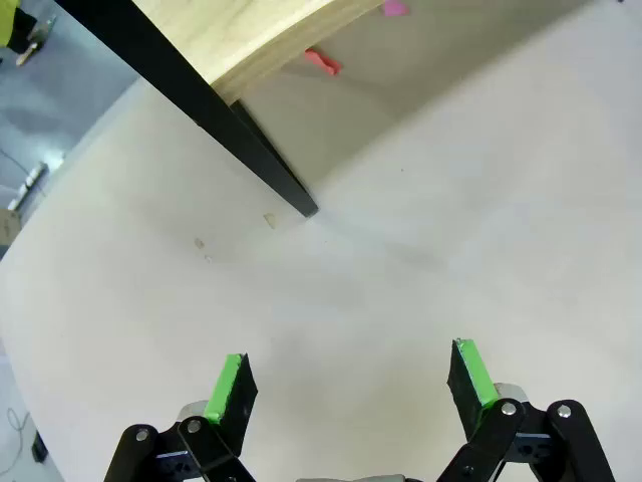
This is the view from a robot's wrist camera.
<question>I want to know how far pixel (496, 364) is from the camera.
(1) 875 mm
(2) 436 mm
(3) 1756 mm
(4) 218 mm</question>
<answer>(4) 218 mm</answer>
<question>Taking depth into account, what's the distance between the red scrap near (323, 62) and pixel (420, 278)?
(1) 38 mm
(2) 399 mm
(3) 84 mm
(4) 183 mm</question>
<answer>(4) 183 mm</answer>
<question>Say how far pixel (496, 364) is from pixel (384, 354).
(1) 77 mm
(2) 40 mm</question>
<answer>(1) 77 mm</answer>
